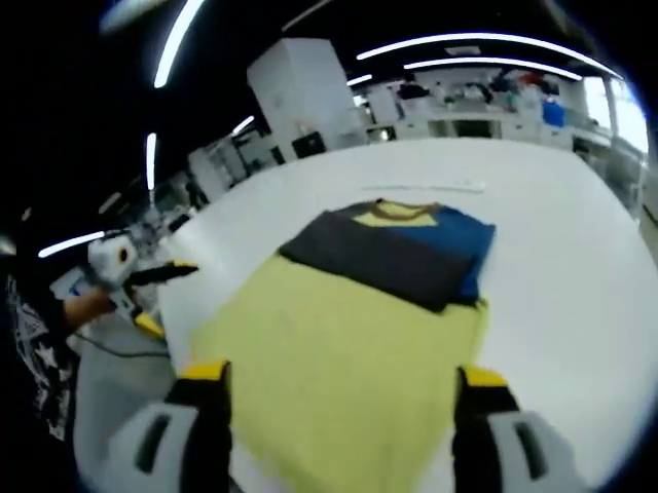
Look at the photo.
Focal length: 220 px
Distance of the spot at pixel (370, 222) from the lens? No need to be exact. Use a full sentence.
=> The spot at pixel (370, 222) appears at a camera distance of 37 cm.
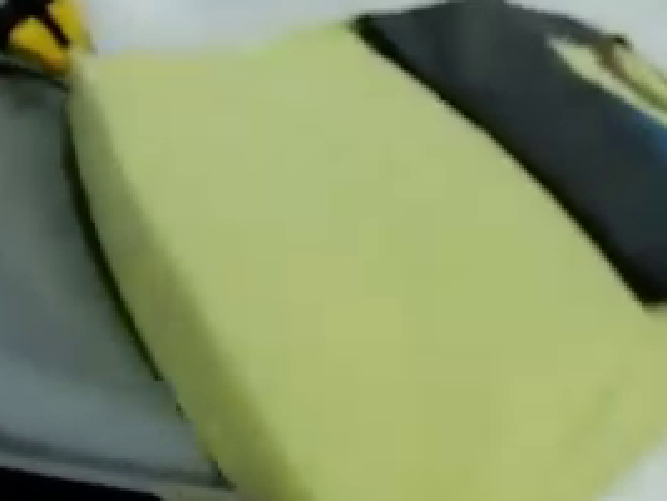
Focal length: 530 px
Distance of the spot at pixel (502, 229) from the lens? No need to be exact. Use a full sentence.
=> The spot at pixel (502, 229) appears at a camera distance of 21 cm.
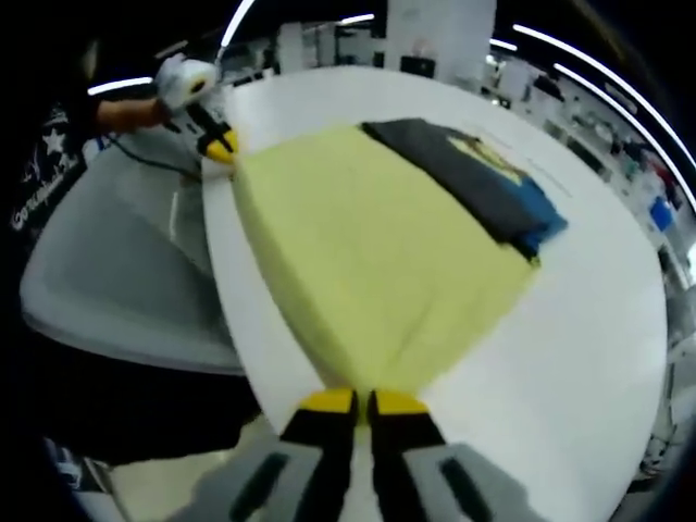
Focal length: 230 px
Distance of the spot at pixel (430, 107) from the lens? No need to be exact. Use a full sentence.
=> The spot at pixel (430, 107) appears at a camera distance of 46 cm.
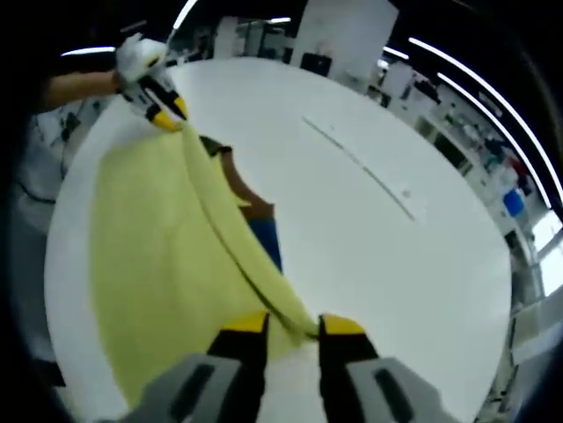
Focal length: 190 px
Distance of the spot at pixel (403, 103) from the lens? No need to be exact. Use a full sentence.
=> The spot at pixel (403, 103) appears at a camera distance of 143 cm.
